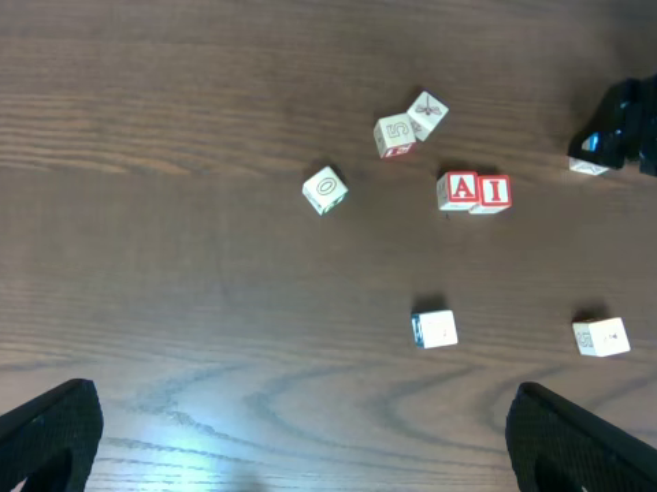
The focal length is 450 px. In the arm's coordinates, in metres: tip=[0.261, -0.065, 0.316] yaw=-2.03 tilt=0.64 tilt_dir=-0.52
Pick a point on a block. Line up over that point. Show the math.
Block: pixel (602, 340)
Going straight down, the gripper lands at: (281, 344)
Offset right in the image: about 0.289 m
Offset up in the image: about 0.007 m
Image right, in the arm's axes = (cos(yaw), sin(yaw)) = (cos(-2.03), sin(-2.03)) = (-0.443, -0.896)
Image up, in the arm's axes = (-sin(yaw), cos(yaw)) = (0.896, -0.443)
Move = offset right * image right + offset up * image up = 0.289 * (-0.443, -0.896) + 0.007 * (0.896, -0.443) = (-0.122, -0.262) m
New position = tip + move = (0.261, -0.065) + (-0.122, -0.262) = (0.139, -0.327) m
Distance to move = sqrt((-0.122)^2 + (-0.262)^2) = 0.289 m
Already lined up (within 0.02 m)? 0.289 >= 0.02, so no
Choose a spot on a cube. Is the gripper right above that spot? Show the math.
Cube: pixel (435, 334)
Going straight down, the gripper lands at: (281, 344)
Offset right in the image: about 0.136 m
Offset up in the image: about 0.011 m
Image right, in the arm's axes = (cos(yaw), sin(yaw)) = (cos(-2.03), sin(-2.03)) = (-0.443, -0.896)
Image up, in the arm's axes = (-sin(yaw), cos(yaw)) = (0.896, -0.443)
Move = offset right * image right + offset up * image up = 0.136 * (-0.443, -0.896) + 0.011 * (0.896, -0.443) = (-0.050, -0.127) m
New position = tip + move = (0.261, -0.065) + (-0.050, -0.127) = (0.211, -0.192) m
Distance to move = sqrt((-0.050)^2 + (-0.127)^2) = 0.136 m
Lined up (within 0.02 m)? 0.136 >= 0.02, so no
